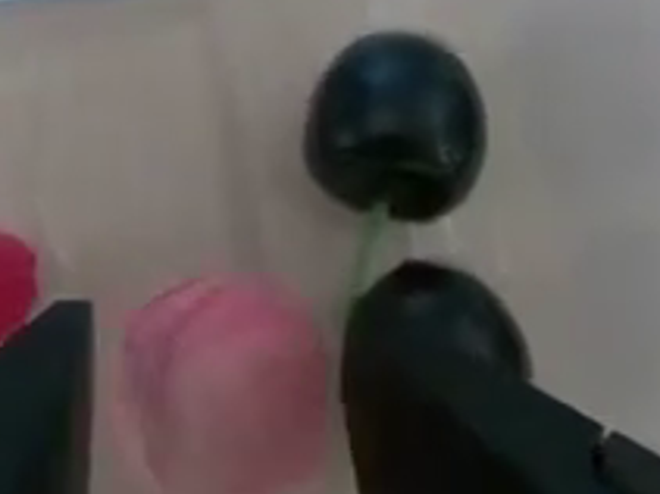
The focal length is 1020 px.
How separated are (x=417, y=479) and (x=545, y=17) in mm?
95

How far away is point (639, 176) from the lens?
6.49 inches

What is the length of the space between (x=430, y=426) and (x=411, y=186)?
59 millimetres

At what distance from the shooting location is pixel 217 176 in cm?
15.3

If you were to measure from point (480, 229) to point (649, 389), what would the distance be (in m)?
0.034

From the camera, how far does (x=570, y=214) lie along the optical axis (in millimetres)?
162

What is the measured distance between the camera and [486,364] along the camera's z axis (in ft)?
0.307

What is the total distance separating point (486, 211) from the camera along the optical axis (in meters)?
0.159

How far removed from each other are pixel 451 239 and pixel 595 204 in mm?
23

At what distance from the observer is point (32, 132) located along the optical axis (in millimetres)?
149

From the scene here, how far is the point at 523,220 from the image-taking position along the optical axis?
161 mm

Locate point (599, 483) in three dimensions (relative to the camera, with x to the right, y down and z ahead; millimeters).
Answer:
(17, 15, 72)

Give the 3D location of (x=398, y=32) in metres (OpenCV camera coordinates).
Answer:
(0.010, -0.033, 0.159)

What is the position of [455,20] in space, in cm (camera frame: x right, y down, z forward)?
(1.9, -3.5, 16.1)

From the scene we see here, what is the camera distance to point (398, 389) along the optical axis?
0.303 ft

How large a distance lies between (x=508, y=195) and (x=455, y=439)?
83 millimetres

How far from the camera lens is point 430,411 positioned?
87 mm

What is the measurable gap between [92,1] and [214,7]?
1.9 centimetres
